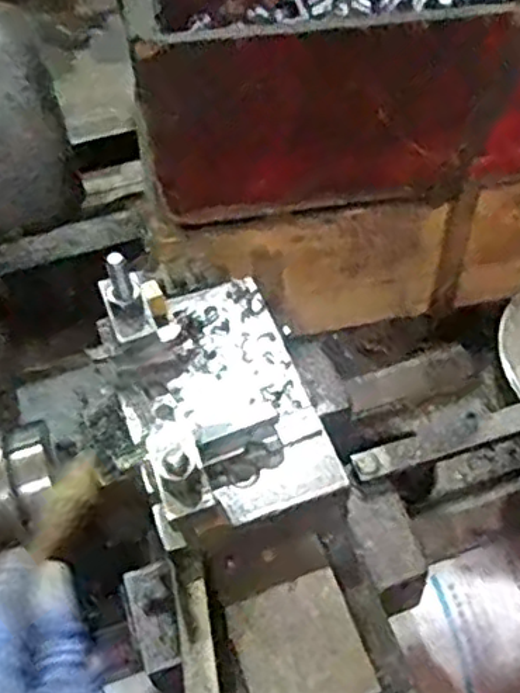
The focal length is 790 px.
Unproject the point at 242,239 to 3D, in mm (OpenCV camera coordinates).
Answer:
(-14, -90, 667)

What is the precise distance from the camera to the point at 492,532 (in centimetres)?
53.2

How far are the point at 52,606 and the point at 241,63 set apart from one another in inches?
14.80

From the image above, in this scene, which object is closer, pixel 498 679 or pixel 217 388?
pixel 217 388

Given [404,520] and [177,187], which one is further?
[177,187]

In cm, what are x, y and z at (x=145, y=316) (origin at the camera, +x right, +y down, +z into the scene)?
(-7.1, -1.8, 49.6)

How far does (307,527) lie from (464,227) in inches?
12.79

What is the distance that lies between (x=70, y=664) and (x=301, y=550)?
0.206 m

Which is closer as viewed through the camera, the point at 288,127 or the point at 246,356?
the point at 246,356

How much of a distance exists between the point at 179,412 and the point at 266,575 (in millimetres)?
113

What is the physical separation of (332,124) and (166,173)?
13.0 centimetres

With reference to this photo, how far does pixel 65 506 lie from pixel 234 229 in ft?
1.086

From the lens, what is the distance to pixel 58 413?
3.510ft

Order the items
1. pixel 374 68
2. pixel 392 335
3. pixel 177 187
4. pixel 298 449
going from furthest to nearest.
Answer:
pixel 392 335, pixel 177 187, pixel 374 68, pixel 298 449

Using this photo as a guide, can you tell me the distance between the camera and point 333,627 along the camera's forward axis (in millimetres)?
447

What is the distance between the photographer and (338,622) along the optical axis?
1.472 feet

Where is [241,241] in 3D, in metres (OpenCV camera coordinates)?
(-0.016, -0.089, 0.668)

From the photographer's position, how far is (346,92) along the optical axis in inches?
22.27

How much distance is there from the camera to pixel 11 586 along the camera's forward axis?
0.980ft

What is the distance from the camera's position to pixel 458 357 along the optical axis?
23.57 inches

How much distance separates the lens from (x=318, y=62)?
1.784 ft

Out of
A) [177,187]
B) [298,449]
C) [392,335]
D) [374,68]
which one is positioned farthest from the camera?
[392,335]

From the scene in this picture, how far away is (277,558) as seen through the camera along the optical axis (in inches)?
18.65
